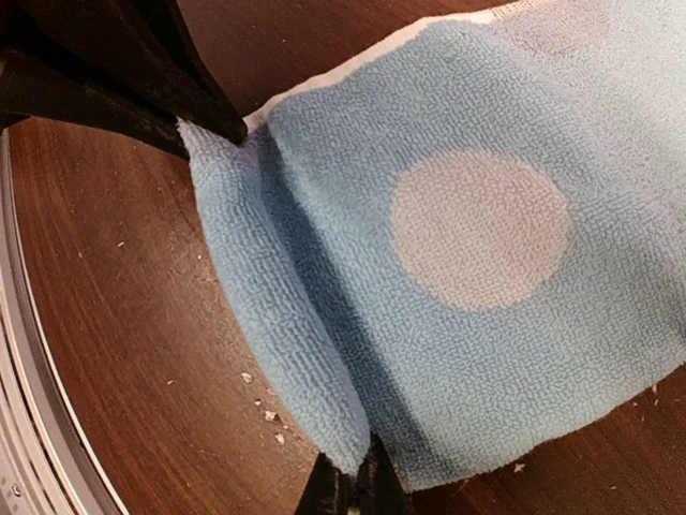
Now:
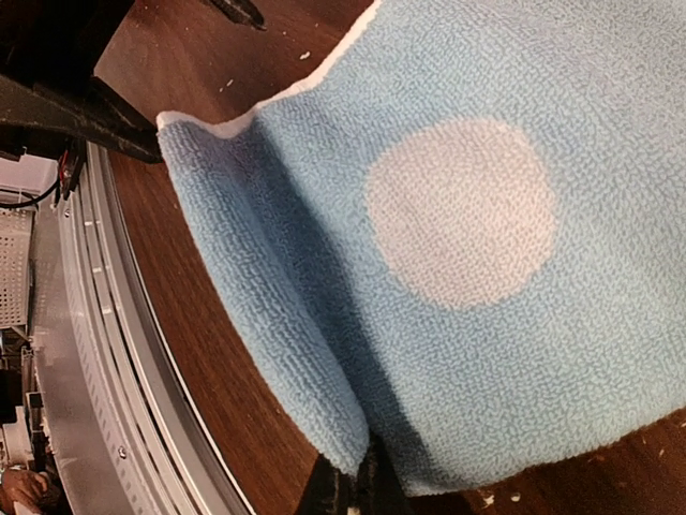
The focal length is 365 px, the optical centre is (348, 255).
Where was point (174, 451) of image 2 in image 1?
[75, 499]
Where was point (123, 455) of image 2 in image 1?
[17, 493]
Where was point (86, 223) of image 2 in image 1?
out of view
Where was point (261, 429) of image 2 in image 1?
[170, 497]
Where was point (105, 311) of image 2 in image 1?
out of view
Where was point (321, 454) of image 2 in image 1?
on the gripper
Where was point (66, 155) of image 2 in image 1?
out of view
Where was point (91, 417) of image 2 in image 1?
out of view
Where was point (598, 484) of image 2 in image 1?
on the gripper
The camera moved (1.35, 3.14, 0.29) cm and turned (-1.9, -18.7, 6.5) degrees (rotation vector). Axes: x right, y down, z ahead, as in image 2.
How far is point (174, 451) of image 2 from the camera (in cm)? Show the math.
Same point in image 1: (75, 499)
Lens distortion: too large to triangulate
Estimated depth ≈ 16.7 cm
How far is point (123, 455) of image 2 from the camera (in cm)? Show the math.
Same point in image 1: (17, 493)
Lens distortion: too large to triangulate
Estimated depth ≈ 20.4 cm
